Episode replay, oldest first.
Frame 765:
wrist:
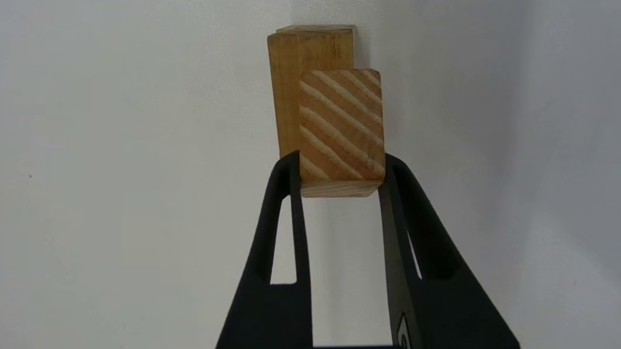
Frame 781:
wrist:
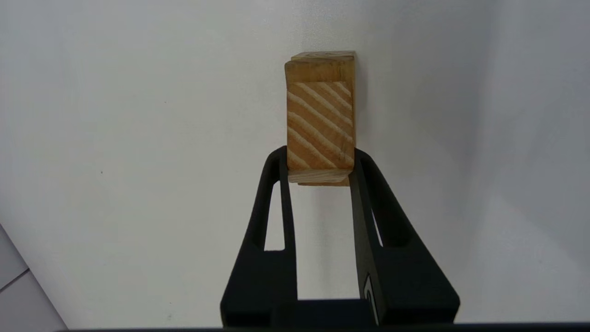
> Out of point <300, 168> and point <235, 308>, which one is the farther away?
Point <300, 168>
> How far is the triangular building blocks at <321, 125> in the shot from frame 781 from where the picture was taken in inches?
About 4.3 inches
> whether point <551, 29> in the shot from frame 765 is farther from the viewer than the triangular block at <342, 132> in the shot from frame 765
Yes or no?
Yes
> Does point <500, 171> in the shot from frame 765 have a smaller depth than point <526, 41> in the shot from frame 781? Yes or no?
No
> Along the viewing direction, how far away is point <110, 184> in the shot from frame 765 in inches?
About 8.7 inches
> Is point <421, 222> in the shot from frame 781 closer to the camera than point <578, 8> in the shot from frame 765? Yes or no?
No
